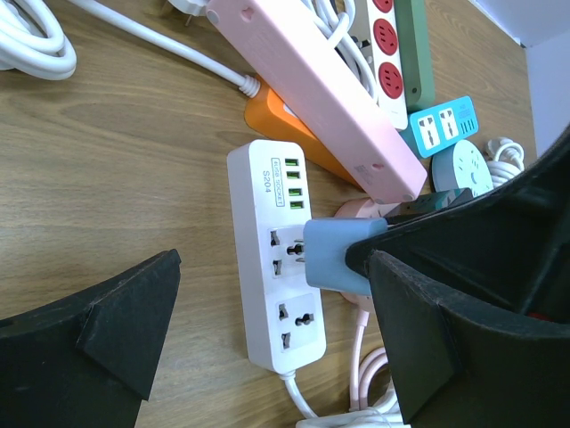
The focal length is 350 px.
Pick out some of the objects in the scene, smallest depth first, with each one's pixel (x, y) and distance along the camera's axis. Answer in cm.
1. coiled white cable: [33, 42], 15.4 cm
2. pink power strip: [280, 39], 20.5 cm
3. white power strip: [284, 324], 23.4 cm
4. orange power strip: [265, 113], 24.9 cm
5. coiled white cable: [335, 27], 26.3 cm
6. white power strip with red sockets: [374, 24], 33.2 cm
7. green power strip: [411, 19], 34.8 cm
8. blue power strip: [432, 130], 37.7 cm
9. round blue white power strip: [461, 165], 41.0 cm

